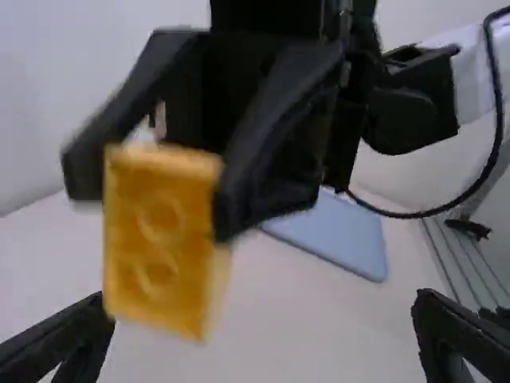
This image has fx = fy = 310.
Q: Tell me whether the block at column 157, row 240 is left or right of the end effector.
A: left
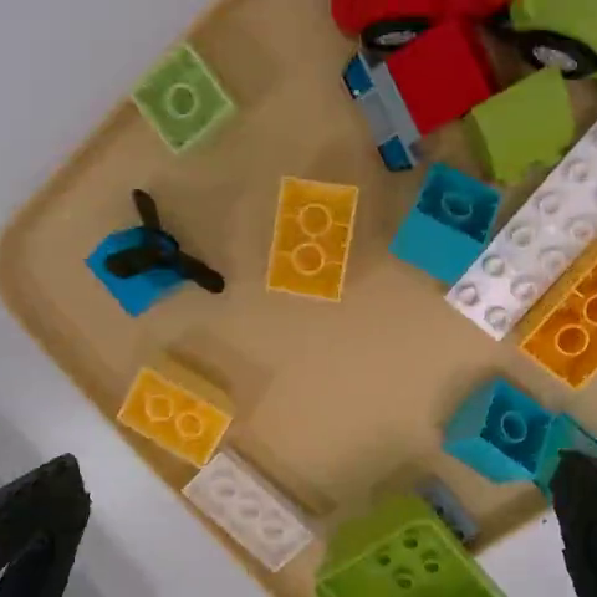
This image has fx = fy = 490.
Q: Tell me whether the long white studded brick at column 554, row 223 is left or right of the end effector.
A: right
